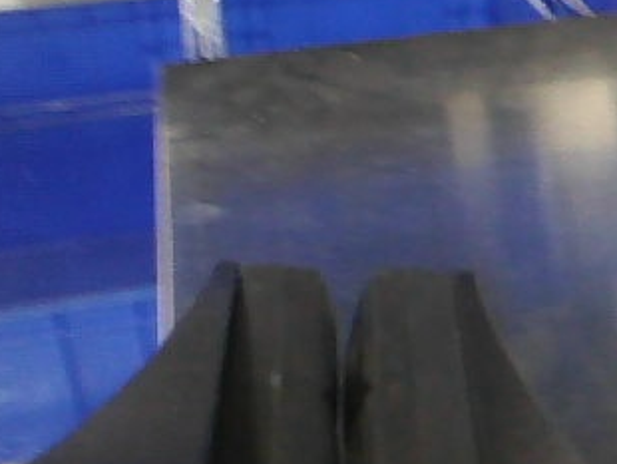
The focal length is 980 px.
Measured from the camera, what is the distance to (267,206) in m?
0.480

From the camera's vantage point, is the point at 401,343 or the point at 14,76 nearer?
the point at 401,343

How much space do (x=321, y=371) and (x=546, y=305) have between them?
1.055 feet

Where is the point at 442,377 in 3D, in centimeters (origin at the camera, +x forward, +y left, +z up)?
(9.6, -1.3, -1.4)

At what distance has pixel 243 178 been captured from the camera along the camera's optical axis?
1.642 feet

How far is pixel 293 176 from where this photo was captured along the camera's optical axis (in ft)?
1.633

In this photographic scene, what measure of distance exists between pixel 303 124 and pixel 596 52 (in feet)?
0.617

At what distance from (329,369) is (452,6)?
4.327ft

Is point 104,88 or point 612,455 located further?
point 104,88

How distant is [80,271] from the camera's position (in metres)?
1.102

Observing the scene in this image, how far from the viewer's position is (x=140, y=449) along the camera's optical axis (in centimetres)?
8.1

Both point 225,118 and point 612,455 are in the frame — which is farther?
point 225,118

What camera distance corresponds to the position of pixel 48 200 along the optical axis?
3.648 ft

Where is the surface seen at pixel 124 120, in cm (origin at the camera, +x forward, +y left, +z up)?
(107.4, 20.2, 12.2)

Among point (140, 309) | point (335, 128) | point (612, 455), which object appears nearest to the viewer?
point (612, 455)

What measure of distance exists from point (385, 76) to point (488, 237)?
0.165 meters

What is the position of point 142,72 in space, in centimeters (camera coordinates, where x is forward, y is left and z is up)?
(134.0, 23.0, 21.9)

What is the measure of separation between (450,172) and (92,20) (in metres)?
0.913

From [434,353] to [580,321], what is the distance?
1.038 feet

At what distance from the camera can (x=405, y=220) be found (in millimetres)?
463

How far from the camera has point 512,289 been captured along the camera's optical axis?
41.8 cm

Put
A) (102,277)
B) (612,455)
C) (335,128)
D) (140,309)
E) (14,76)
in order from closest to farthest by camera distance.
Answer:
(612,455)
(335,128)
(140,309)
(102,277)
(14,76)

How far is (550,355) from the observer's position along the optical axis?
386 mm
